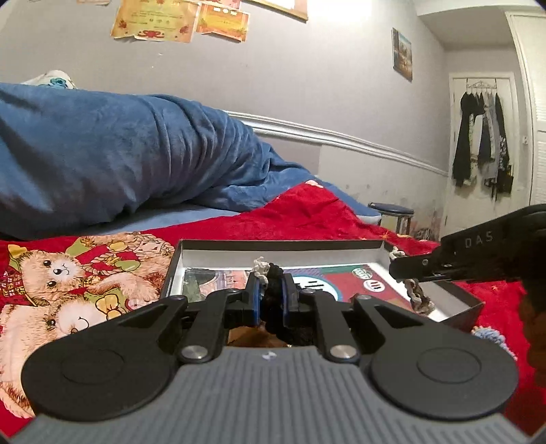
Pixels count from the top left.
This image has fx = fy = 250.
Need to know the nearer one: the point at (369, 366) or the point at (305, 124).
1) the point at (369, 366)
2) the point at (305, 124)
1)

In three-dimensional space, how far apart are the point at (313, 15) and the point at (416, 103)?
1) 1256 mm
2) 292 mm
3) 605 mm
1)

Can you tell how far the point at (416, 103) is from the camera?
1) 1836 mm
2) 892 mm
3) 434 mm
1)

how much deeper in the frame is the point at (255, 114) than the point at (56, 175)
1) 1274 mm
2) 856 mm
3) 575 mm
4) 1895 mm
2)

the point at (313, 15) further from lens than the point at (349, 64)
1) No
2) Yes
1)

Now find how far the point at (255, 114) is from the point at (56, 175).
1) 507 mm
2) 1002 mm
2)

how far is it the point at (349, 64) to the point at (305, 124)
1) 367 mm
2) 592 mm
2)

